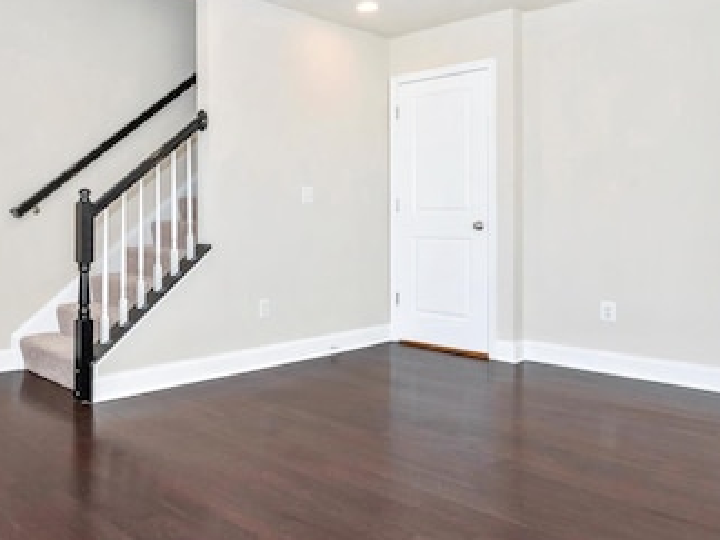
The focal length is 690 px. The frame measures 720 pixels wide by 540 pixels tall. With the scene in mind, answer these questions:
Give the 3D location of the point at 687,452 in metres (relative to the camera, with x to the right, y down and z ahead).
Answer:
(1.38, 0.77, 3.37)

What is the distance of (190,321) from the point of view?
13.5ft

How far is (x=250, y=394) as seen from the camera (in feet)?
12.9

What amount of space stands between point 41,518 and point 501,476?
1.74 meters

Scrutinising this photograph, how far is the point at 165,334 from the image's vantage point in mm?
3977

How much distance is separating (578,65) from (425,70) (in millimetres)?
1086

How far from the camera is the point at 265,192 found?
4526 mm

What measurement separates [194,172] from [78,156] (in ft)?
2.86

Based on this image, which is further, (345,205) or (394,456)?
(345,205)

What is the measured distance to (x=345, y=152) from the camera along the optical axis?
16.9ft

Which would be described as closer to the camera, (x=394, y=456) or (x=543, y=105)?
(x=394, y=456)

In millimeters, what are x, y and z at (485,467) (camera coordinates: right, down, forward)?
(480, 789, 3027)

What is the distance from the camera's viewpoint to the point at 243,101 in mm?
4325

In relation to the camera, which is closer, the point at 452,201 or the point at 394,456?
the point at 394,456

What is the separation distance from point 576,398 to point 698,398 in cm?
67

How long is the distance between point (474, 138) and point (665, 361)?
185 cm

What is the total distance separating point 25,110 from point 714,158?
13.8ft

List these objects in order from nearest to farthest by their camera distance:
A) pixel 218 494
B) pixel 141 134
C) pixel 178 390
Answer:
pixel 218 494 → pixel 178 390 → pixel 141 134

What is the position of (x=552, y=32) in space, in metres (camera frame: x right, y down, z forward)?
(1.28, -1.64, 4.88)

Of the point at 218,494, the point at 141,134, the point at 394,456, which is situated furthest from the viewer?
the point at 141,134

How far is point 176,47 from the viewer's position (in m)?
4.99

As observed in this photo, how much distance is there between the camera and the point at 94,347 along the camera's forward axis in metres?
3.65

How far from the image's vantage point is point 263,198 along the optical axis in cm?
452
